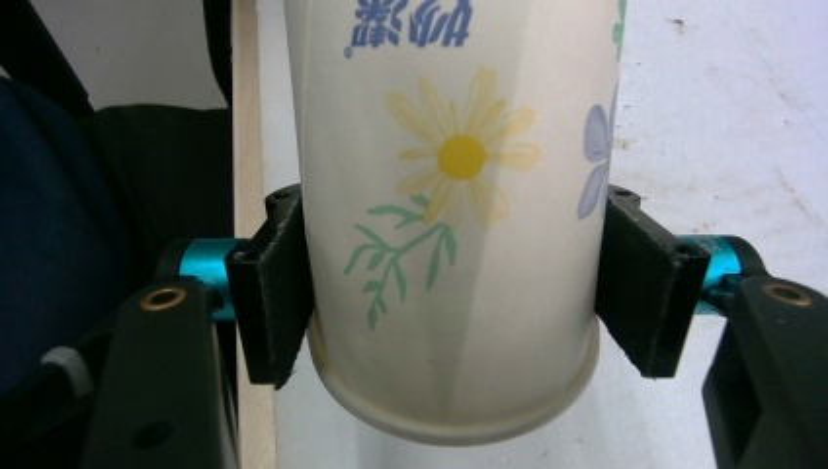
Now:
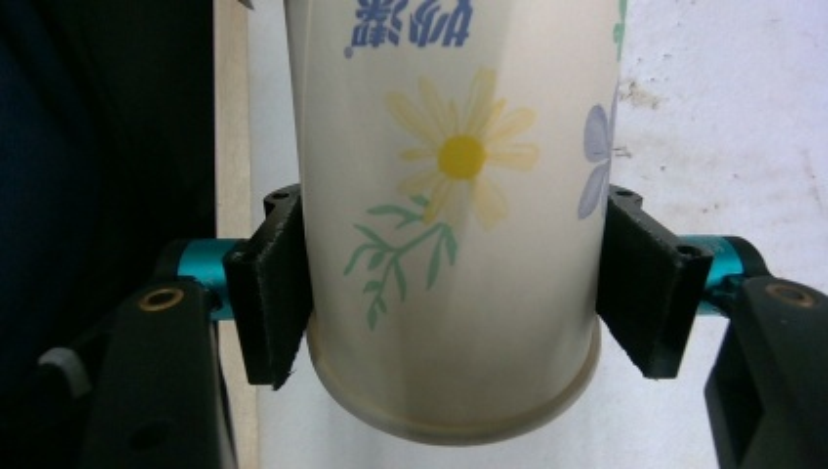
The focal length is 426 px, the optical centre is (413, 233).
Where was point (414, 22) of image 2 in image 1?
moved
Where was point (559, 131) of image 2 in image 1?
moved
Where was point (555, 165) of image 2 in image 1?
moved
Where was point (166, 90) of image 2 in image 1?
[193, 199]
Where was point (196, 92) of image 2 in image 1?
[219, 199]
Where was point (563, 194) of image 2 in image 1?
moved
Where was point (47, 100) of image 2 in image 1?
[93, 213]
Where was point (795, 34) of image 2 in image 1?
[735, 77]
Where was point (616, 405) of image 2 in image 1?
[651, 433]
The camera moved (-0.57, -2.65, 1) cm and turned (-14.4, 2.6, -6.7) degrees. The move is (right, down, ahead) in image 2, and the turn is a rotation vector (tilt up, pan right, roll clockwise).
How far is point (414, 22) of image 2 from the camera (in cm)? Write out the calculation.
Match in image 1: it moved, so can't triangulate
Estimated depth ≈ 6.1 cm
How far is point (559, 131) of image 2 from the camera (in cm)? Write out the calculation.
Match in image 1: it moved, so can't triangulate
Estimated depth ≈ 6.8 cm
